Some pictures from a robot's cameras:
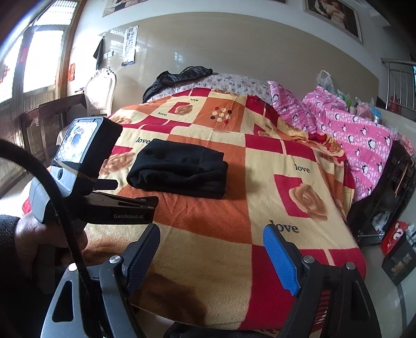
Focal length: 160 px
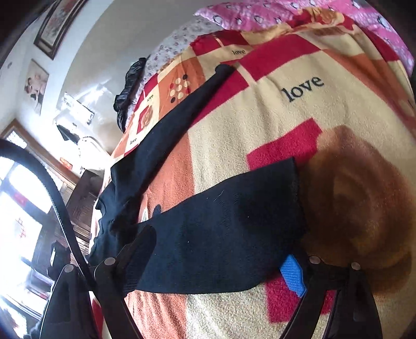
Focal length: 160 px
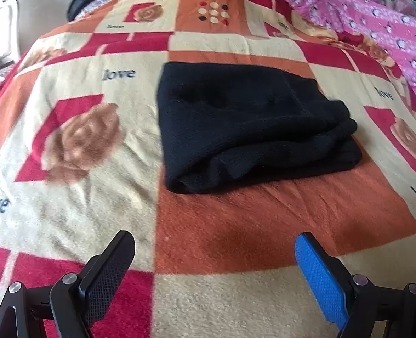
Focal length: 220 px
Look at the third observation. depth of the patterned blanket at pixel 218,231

15.4 cm.

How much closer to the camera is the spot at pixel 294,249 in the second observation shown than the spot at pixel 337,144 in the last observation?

9.9 cm.

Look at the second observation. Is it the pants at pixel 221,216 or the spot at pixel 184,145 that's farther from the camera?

The spot at pixel 184,145.

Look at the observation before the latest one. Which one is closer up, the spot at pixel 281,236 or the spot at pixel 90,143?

The spot at pixel 281,236.

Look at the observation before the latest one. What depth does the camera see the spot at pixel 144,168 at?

29.8 cm.

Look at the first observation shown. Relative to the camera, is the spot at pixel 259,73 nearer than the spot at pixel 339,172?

No.

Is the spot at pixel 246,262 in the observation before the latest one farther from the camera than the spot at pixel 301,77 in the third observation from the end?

No.

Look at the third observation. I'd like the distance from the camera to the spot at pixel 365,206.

17.0 cm.

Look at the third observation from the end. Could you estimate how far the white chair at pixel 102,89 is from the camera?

119.3 cm.

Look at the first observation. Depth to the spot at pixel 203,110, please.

88.9 cm.

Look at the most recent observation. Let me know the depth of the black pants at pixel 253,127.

15.2 cm.

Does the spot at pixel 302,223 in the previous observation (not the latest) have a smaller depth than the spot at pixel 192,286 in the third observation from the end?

Yes.

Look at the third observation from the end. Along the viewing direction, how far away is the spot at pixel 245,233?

24.1 cm.

